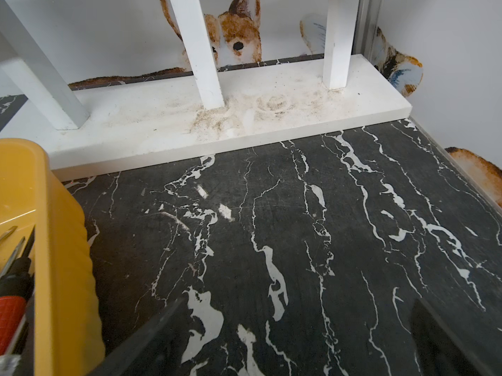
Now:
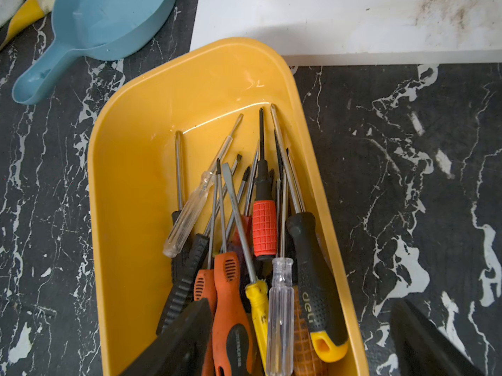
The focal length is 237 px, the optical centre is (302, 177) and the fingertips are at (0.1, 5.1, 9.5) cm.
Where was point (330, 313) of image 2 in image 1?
out of view
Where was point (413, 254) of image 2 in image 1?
[205, 298]
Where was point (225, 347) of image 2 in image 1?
out of view
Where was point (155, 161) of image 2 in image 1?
out of view
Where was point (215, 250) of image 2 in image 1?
out of view
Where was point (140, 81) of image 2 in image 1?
out of view
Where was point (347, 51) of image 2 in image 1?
[136, 154]
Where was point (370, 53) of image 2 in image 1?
[156, 152]
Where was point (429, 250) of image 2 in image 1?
[220, 288]
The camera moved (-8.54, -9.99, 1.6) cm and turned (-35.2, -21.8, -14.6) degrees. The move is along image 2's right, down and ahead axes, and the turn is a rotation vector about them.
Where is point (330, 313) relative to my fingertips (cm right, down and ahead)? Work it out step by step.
Same point in image 1: out of view, so can't triangulate
Estimated depth ≈ 14.4 cm
Right of the camera ≈ 1.7 cm
Down from the camera ≈ 7.7 cm
Offset = (right, down, depth) − fingertips = (1.7, 7.7, 14.4) − (0.1, 5.1, 9.5) = (1.6, 2.6, 4.9) cm
Between the fingers? no
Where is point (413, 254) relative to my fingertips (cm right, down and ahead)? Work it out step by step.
Same point in image 1: (205, 298)
Lens distortion: small
Corrected for the turn = (205, 298) rotated by (35.2, 21.8, 14.6) degrees = (300, 127)
Disparity in y = 127 − 254 = -127 px
Pixels from centre = 127 − 177 = -50 px
Depth = (focal length × move down − pixels from centre × move ahead) / disparity = (237 × (-9.99) − (-50) × 1.6) / (-127) = (-2367.63 − (-80)) / (-127) = -2287.63 / (-127) = 18.0 cm
Right of the camera ≈ 8.5 cm
Down from the camera ≈ 5.5 cm
Offset = (right, down, depth) − fingertips = (8.5, 5.5, 18.0) − (0.1, 5.1, 9.5) = (8.4, 0.4, 8.5) cm
Between the fingers? no
